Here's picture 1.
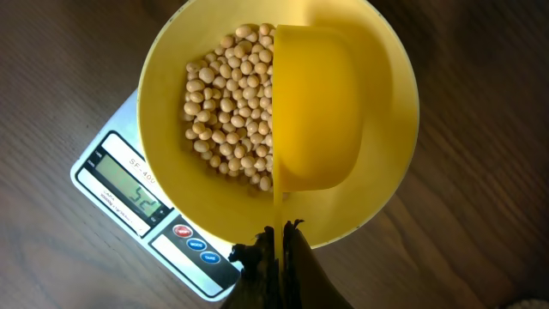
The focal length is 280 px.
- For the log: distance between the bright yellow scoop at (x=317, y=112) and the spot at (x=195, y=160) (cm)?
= 8.1
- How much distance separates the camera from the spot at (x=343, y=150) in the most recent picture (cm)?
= 9.7
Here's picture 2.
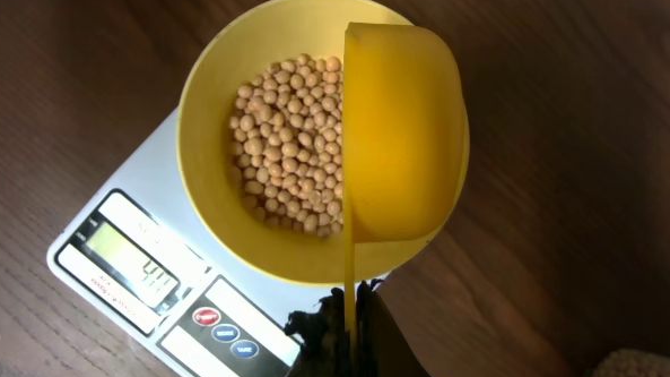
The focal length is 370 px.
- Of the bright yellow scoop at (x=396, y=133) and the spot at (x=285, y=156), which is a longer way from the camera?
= spot at (x=285, y=156)
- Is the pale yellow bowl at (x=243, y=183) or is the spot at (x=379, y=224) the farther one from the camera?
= pale yellow bowl at (x=243, y=183)
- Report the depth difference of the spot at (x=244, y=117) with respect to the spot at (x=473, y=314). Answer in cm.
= -7.1
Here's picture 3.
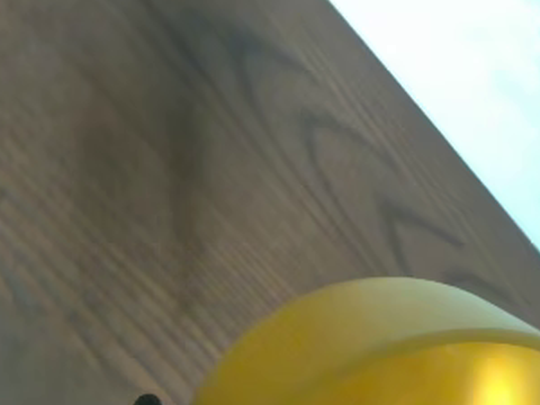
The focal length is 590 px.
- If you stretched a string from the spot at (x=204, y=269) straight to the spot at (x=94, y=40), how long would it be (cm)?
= 17.5
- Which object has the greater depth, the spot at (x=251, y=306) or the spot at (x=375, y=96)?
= spot at (x=375, y=96)
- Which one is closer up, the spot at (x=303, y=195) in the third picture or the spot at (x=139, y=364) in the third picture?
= spot at (x=139, y=364) in the third picture
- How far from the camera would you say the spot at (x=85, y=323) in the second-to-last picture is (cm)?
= 21.8
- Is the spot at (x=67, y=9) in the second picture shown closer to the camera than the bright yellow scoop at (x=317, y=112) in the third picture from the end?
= No
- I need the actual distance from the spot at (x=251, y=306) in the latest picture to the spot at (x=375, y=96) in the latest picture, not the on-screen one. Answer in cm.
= 21.6
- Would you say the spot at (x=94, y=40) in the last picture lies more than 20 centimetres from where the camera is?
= Yes
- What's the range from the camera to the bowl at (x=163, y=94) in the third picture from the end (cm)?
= 12.8
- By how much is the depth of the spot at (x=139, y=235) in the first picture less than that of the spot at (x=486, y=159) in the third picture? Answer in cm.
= 34.6
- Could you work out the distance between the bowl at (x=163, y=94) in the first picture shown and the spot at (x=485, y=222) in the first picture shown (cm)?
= 24.3
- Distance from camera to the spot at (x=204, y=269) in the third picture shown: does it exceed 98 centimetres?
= No
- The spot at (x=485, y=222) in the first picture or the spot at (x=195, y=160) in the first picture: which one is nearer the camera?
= spot at (x=195, y=160) in the first picture
